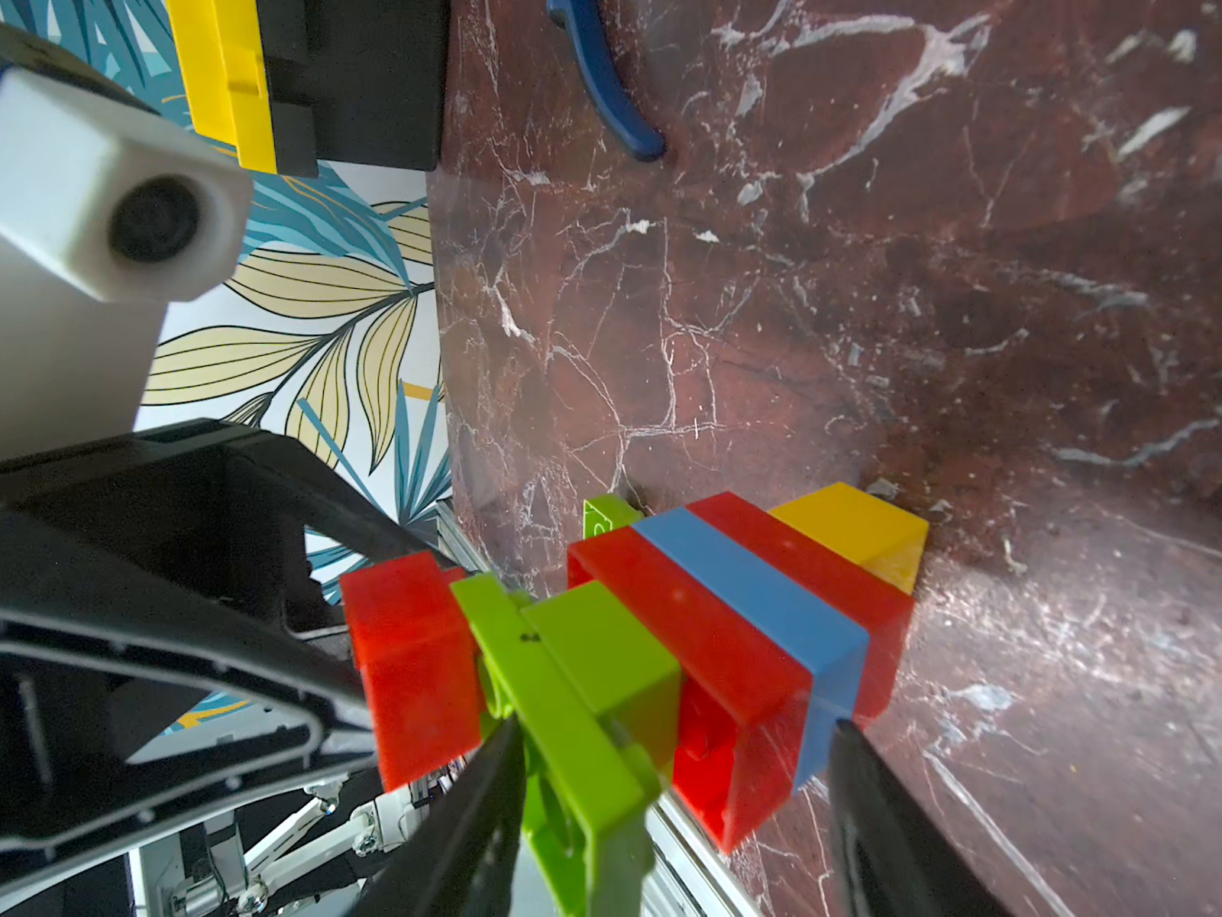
Operator: If I'm looking through this camera, how far away is the lime-green lego brick at (622, 673)?
Robot: 94 mm
Operator: Any idea how wide the lime-green lego brick at (622, 673) is?
Robot: 18 mm
